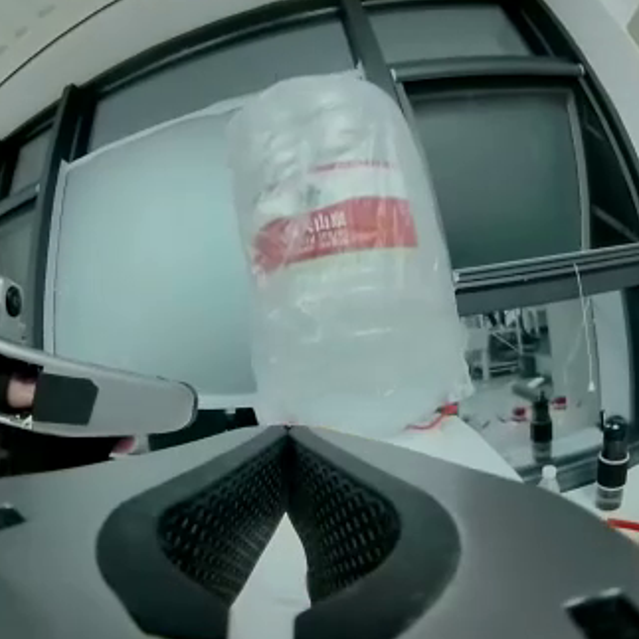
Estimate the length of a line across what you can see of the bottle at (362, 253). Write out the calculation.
Actual size ~ 22.1 cm
Edges: (250, 271), (444, 241)
Size in the image = sqrt((444 - 250)**2 + (271 - 241)**2) = 196 px
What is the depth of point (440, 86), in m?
0.94
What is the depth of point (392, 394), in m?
0.29
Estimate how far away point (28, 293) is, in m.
1.19
